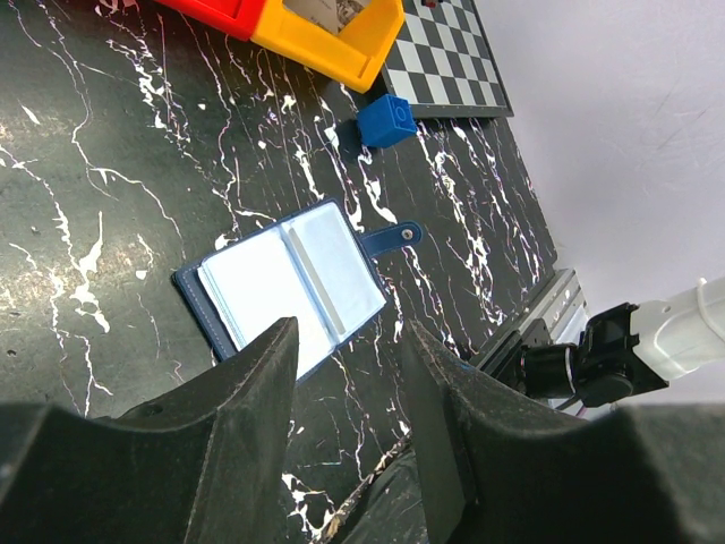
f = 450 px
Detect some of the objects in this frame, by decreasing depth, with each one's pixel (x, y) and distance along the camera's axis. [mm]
- black and white chessboard: [441, 61], 525 mm
- blue cube: [386, 121], 388 mm
- yellow plastic bin: [354, 58], 355 mm
- open blue notebook: [309, 265], 319 mm

